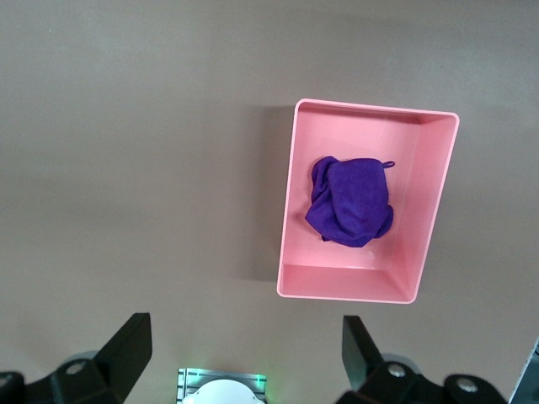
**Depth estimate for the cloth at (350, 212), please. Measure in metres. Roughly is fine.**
From the lens, the cloth at (350, 212) is about 0.57 m away.

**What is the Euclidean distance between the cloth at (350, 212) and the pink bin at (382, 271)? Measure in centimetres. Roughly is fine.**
Measured point to point, the cloth at (350, 212) and the pink bin at (382, 271) are 17 cm apart.

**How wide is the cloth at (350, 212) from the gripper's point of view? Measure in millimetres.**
The estimated width of the cloth at (350, 212) is 135 mm.

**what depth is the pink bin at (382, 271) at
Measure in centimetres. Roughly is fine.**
The pink bin at (382, 271) has a depth from the camera of 65 cm.

